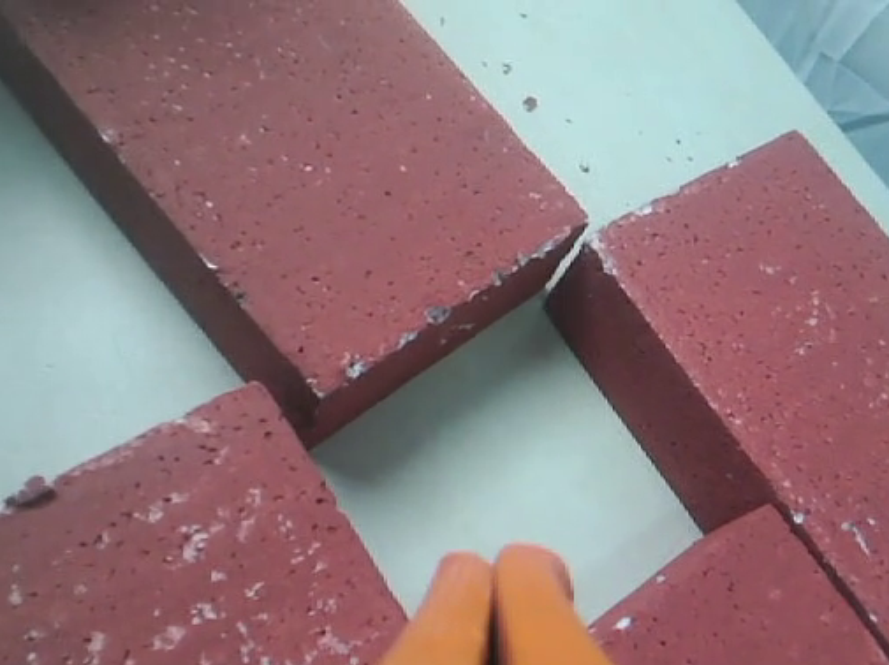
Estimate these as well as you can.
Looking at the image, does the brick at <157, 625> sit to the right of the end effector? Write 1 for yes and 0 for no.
0

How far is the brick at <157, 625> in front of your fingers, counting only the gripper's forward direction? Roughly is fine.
0.07 m

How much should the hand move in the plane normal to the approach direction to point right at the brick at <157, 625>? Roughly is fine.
0.08 m left, then 0.05 m down

